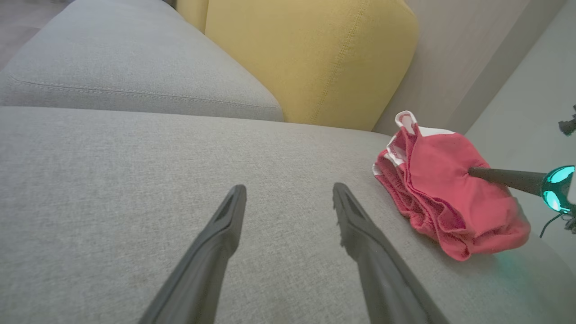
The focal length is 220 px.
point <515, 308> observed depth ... 20.3 cm
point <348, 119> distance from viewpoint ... 64.5 cm
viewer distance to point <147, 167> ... 18.1 cm
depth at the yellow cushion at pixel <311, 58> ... 56.9 cm
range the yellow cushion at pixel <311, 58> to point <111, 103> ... 45.2 cm
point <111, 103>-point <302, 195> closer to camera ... point <302, 195>
